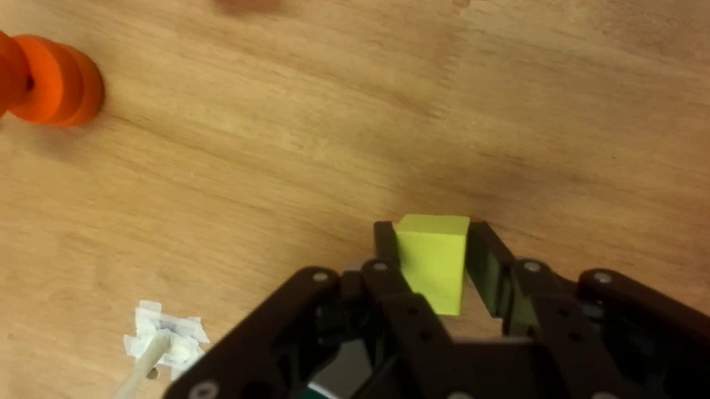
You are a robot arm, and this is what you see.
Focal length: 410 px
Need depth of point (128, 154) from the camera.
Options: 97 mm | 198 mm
198 mm

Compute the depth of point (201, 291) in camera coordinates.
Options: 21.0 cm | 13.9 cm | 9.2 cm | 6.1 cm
21.0 cm

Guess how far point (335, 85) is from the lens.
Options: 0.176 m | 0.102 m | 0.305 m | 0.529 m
0.176 m

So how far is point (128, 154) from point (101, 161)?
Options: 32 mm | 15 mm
15 mm

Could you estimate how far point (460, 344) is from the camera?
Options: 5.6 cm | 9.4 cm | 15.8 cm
9.4 cm

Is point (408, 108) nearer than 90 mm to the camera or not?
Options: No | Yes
No

